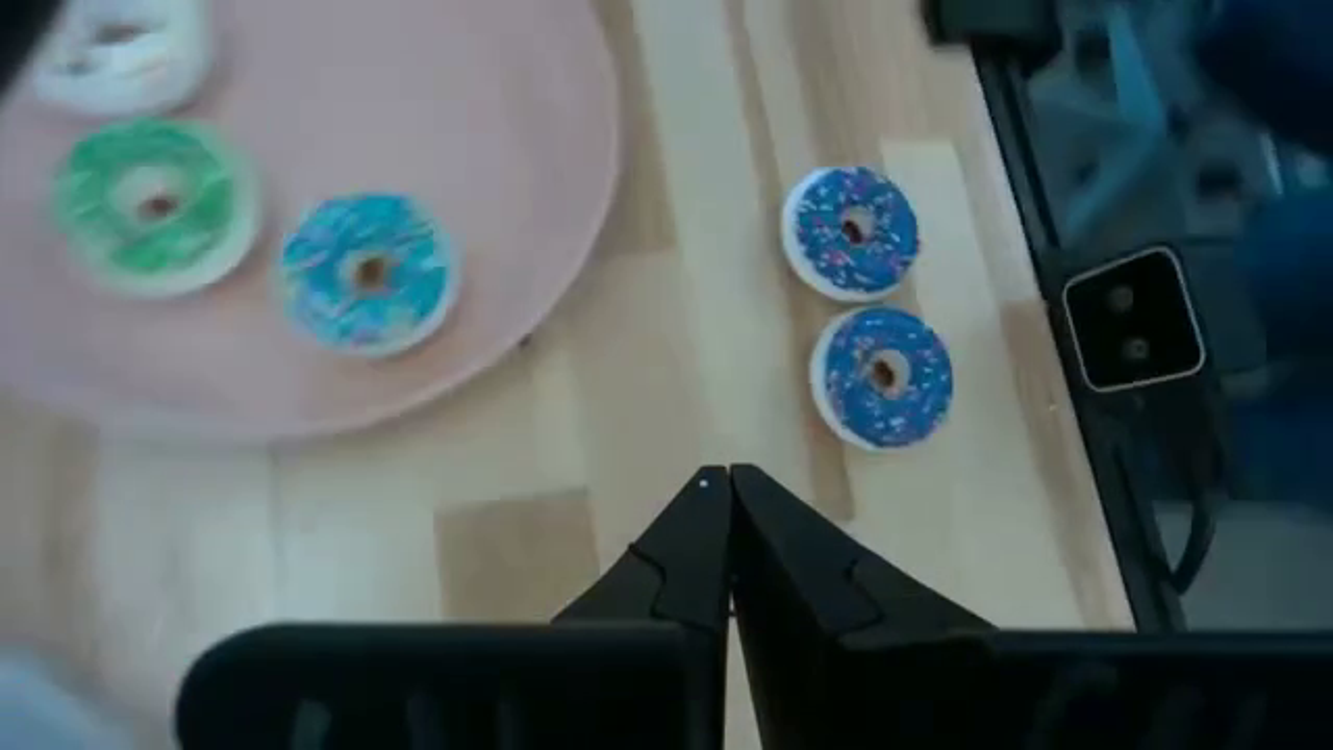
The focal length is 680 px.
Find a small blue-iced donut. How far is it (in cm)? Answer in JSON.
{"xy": [882, 371], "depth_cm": 22.5}
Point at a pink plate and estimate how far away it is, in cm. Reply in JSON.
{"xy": [438, 101], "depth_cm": 21.9}
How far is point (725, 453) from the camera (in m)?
0.223
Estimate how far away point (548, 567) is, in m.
0.204
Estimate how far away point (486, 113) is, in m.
0.221
